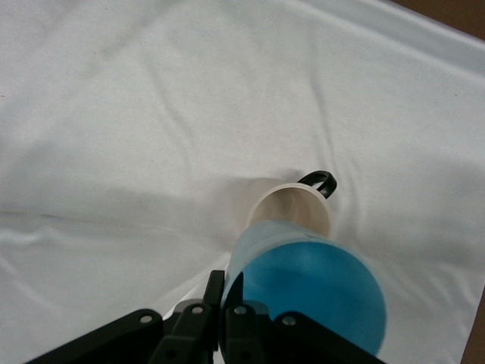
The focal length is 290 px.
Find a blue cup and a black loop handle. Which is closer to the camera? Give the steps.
Blue cup: pixel (295, 269), depth ≈ 20.4 cm
Black loop handle: pixel (323, 177), depth ≈ 33.2 cm
Depths: 20.4 < 33.2
Answer: blue cup
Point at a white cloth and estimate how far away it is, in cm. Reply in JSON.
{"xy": [144, 109], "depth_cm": 33.3}
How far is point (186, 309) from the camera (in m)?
0.119
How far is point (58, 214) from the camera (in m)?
0.328
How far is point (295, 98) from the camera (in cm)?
36.7
